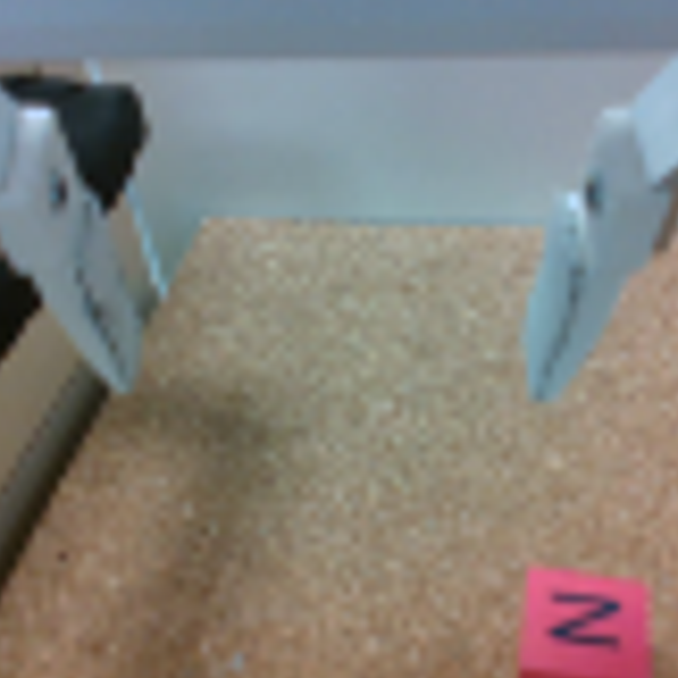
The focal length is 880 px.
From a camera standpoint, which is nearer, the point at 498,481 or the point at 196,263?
the point at 498,481

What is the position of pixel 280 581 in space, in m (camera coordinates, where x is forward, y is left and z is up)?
(0.315, 0.021, -0.087)

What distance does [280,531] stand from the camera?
33.1 centimetres

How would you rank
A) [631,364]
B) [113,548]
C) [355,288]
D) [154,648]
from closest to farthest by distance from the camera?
1. [154,648]
2. [113,548]
3. [631,364]
4. [355,288]

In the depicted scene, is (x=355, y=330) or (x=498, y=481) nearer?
(x=498, y=481)

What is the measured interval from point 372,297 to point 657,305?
0.132m

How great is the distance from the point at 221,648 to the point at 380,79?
283 millimetres

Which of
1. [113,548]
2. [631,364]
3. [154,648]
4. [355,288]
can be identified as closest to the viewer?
[154,648]

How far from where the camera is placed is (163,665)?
295 mm

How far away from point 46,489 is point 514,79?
0.290 m

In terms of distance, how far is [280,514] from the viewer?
0.337 m

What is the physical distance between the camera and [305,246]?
1.535 ft

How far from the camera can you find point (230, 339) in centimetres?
41.6

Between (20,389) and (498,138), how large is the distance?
260 mm

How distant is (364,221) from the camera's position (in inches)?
19.05

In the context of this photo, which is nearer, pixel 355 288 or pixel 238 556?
pixel 238 556

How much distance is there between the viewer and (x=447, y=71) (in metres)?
0.438

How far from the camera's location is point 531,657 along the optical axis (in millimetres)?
250

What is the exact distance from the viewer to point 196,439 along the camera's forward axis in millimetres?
370

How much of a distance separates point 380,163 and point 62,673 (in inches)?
11.38

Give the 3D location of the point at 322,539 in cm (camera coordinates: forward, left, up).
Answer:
(32.6, 0.6, -7.5)

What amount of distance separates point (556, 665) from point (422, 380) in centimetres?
15.7

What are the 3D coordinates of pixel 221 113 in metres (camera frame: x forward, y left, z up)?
(0.463, 0.061, 0.118)
